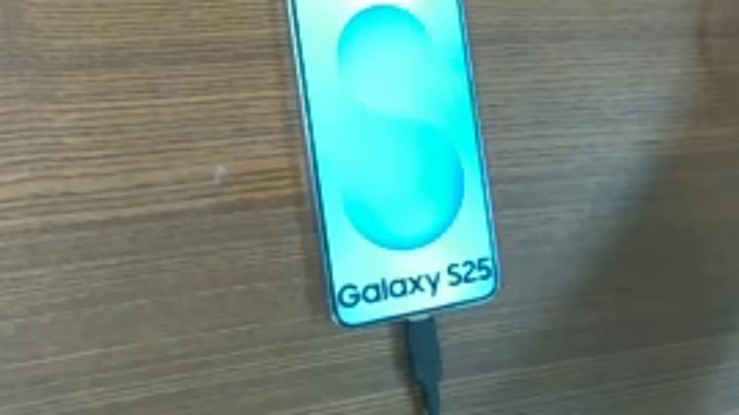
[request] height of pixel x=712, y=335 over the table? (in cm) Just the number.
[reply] 0.0
